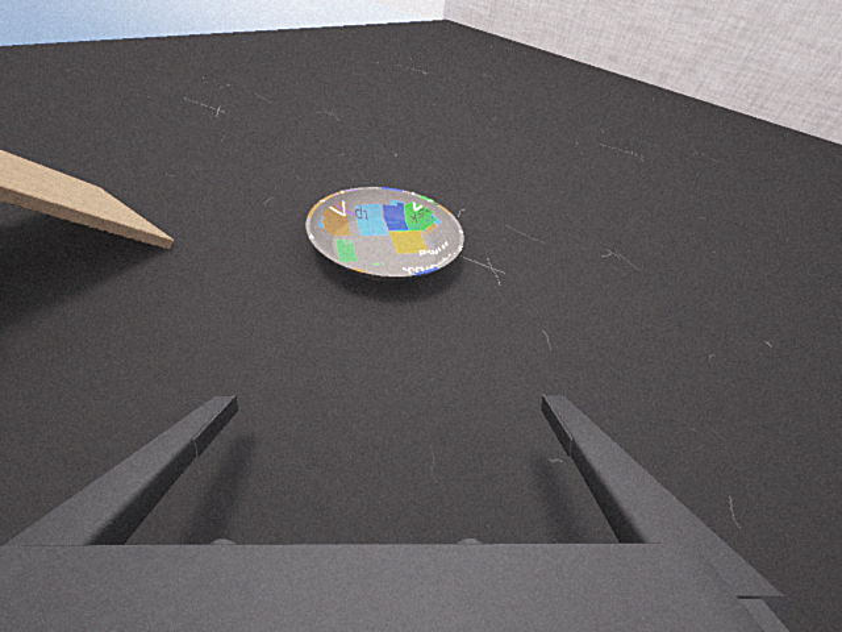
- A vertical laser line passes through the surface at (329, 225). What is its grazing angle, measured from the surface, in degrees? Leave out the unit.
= 46
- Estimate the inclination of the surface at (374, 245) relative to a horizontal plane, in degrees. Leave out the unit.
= 0
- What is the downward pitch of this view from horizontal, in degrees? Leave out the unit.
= 44
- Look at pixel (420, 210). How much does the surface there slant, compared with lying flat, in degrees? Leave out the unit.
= 48
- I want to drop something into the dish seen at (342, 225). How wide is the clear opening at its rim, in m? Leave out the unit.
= 0.09
